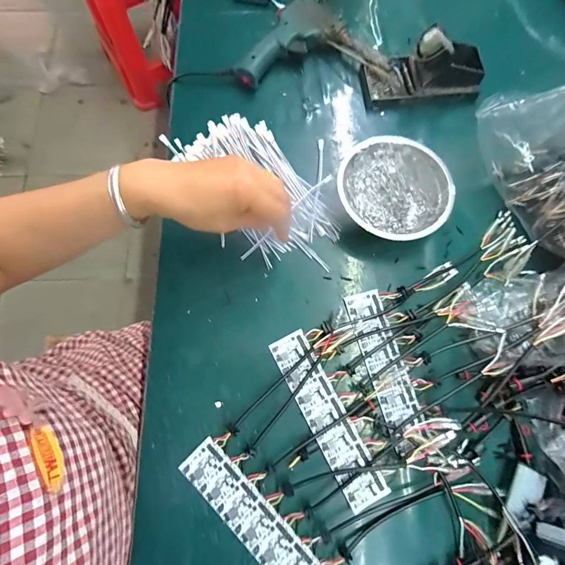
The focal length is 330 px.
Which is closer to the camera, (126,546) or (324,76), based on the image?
(126,546)

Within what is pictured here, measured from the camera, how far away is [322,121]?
434 millimetres

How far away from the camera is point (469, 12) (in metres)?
0.502

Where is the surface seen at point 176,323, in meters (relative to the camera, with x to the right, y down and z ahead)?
(-0.117, 0.045, 0.365)

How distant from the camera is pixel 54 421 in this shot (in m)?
0.234

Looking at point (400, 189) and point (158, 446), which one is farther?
point (400, 189)

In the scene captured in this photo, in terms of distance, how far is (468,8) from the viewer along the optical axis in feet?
1.649

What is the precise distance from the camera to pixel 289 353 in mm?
357

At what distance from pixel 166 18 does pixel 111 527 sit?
0.714m

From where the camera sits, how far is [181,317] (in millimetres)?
367

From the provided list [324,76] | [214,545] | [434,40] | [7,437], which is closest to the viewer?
[7,437]

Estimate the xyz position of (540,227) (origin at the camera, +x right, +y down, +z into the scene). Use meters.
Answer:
(0.281, -0.060, 0.362)

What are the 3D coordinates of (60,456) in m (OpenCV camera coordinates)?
(-0.146, 0.115, 0.218)

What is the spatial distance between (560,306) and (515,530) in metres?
0.211

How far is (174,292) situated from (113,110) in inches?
51.70

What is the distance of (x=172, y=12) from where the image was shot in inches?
21.82

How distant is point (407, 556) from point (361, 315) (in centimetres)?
24.1

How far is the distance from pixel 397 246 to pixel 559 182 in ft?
0.578

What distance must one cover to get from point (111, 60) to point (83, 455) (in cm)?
156.0

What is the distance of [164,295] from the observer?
1.216 feet

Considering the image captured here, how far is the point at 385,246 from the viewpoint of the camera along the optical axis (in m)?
0.396

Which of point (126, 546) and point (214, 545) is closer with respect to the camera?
point (126, 546)

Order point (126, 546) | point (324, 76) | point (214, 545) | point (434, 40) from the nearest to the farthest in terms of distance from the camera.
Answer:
point (126, 546)
point (214, 545)
point (434, 40)
point (324, 76)
